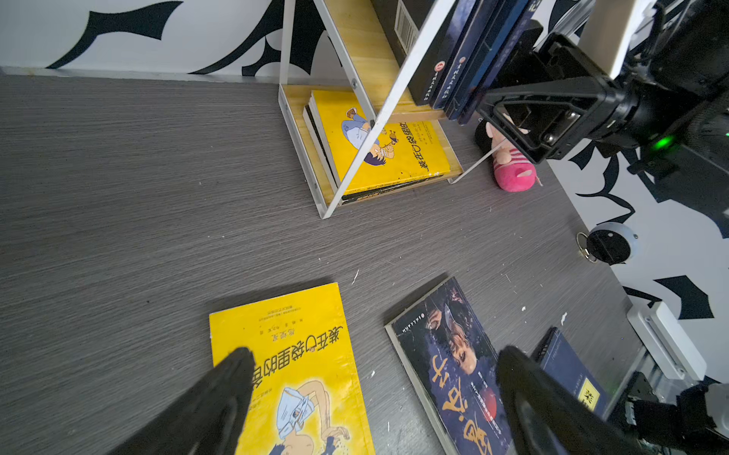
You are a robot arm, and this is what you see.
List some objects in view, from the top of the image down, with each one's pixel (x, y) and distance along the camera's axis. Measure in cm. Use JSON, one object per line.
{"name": "dark blue book", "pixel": [401, 21], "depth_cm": 20.8}
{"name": "small bookshelf", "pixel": [355, 32], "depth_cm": 22.8}
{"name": "yellow book", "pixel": [403, 152], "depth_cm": 40.5}
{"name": "dark blue book", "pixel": [556, 357], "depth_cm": 44.9}
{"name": "dark blue book", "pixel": [449, 360], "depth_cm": 35.9}
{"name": "yellow book", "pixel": [307, 399], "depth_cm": 27.7}

